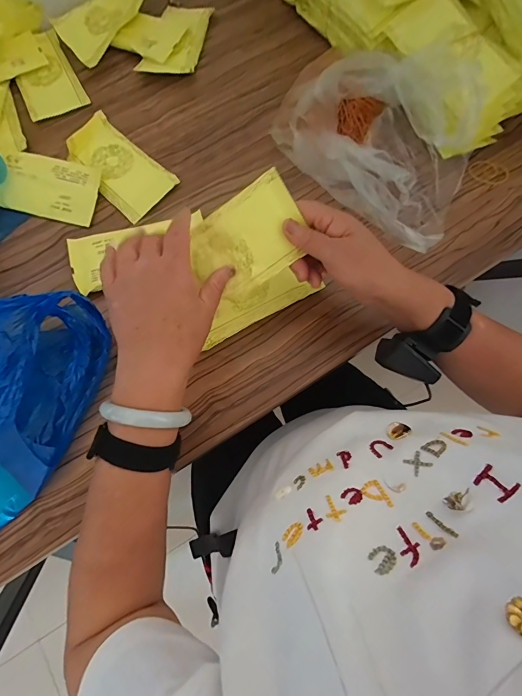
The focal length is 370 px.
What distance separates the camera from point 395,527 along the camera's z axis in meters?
0.247

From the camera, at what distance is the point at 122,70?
0.568 meters

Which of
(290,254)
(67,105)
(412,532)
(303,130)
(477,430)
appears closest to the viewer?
(412,532)

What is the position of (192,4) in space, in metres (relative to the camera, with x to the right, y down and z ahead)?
(-0.113, -0.568, 0.617)

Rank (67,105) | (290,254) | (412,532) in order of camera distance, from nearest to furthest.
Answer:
(412,532) < (290,254) < (67,105)

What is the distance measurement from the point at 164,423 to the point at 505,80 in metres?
0.554

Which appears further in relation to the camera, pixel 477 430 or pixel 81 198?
pixel 81 198

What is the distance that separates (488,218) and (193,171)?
15.56 inches

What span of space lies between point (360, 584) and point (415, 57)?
52.1cm

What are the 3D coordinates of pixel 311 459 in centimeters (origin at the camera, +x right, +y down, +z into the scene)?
(4.3, 9.5, 31.8)

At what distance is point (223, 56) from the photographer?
0.583 m

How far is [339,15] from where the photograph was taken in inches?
20.45

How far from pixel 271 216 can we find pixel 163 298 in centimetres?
13.7

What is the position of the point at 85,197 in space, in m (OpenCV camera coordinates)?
(-0.234, -0.201, 0.498)

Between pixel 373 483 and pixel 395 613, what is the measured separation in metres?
0.093

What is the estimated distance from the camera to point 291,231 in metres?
0.354

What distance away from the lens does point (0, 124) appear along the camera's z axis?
0.537 meters

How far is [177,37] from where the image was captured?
0.566m

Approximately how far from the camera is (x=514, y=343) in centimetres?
36.8

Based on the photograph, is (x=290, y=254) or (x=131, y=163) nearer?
(x=290, y=254)

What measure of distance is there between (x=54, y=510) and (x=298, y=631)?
29.6cm

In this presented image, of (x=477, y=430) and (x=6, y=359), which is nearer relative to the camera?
(x=477, y=430)

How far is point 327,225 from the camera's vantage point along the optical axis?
346mm
